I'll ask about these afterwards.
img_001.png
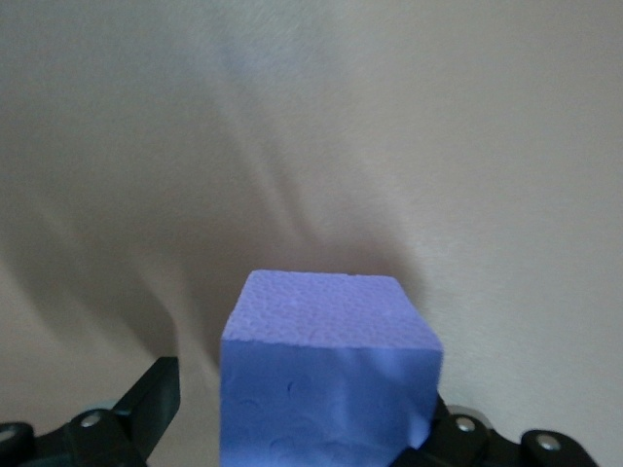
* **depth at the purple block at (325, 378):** 9.7 cm.
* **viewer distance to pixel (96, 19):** 13.2 cm.
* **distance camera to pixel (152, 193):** 14.4 cm.
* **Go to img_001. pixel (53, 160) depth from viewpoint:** 14.1 cm.
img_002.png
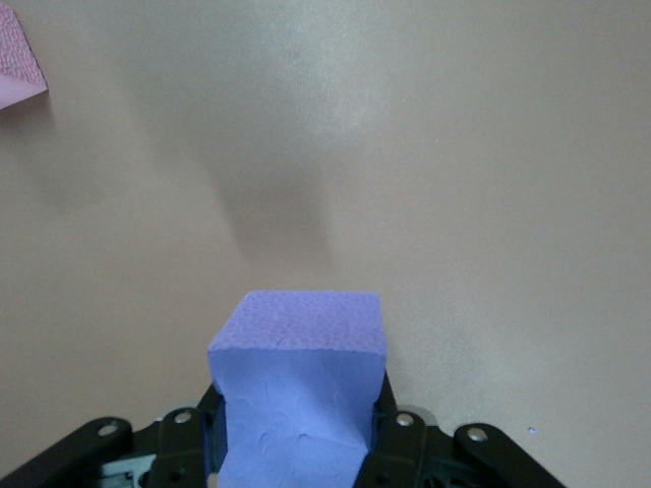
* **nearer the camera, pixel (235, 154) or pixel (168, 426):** Pixel (168, 426).
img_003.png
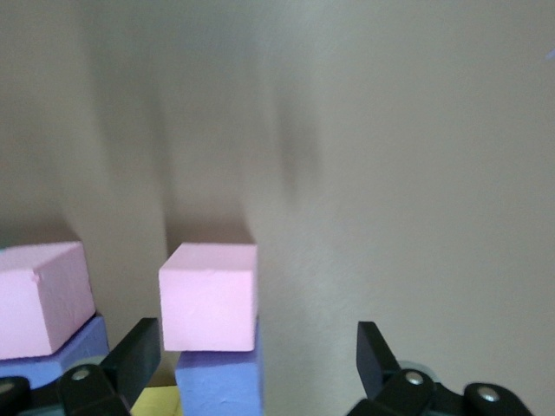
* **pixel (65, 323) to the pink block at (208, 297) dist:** 12.3 cm.
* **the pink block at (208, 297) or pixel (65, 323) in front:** The pink block at (208, 297).
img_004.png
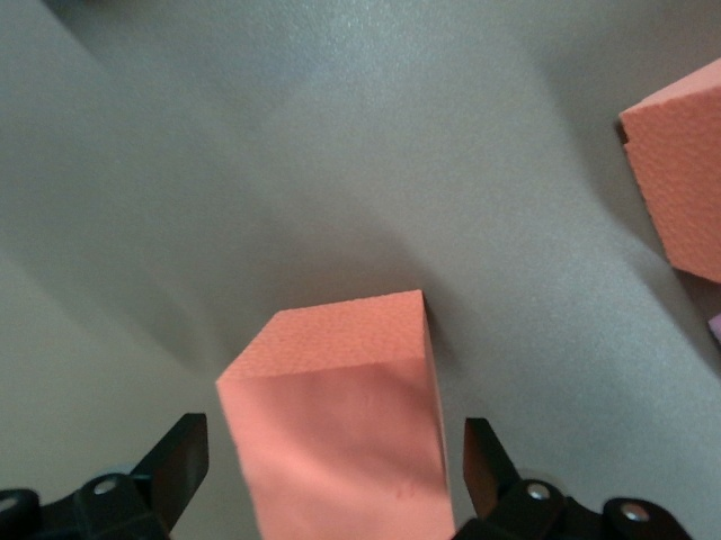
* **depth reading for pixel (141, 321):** 18.8 cm.
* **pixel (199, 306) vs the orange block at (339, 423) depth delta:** 6.4 cm.
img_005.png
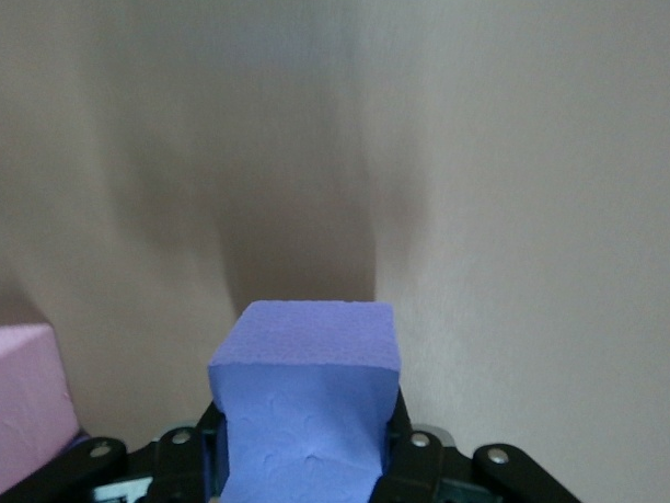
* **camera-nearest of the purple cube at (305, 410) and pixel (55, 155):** The purple cube at (305, 410).
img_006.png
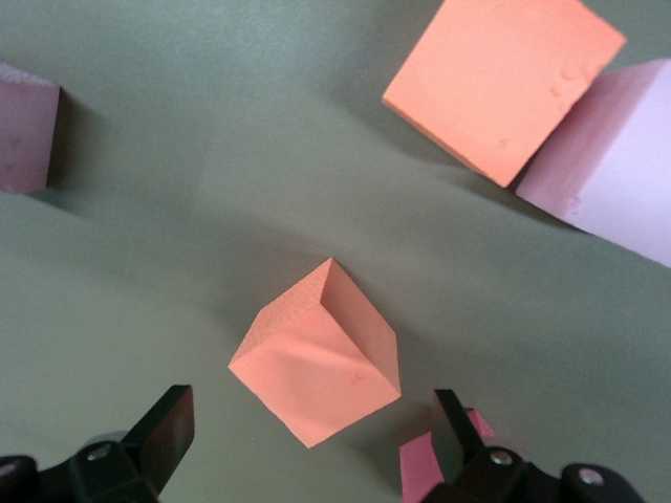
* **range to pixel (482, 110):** 14.9 cm.
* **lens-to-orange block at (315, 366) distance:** 19.3 cm.
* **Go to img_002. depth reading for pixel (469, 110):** 27.3 cm.
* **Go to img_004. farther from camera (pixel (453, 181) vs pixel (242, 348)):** Pixel (242, 348).
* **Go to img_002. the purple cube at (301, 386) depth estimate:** 12.3 cm.
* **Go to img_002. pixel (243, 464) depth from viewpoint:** 13.0 cm.
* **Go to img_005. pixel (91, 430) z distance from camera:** 23.2 cm.
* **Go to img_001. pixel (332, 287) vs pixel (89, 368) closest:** Pixel (332, 287).
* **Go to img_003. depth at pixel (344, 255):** 28.1 cm.
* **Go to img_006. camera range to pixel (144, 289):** 25.8 cm.
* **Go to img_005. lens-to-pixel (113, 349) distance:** 21.9 cm.
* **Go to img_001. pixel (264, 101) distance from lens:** 13.9 cm.
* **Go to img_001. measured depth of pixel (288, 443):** 10.1 cm.
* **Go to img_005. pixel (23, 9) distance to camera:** 18.1 cm.
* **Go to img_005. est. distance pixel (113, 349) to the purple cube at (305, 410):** 14.3 cm.
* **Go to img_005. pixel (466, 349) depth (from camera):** 21.0 cm.
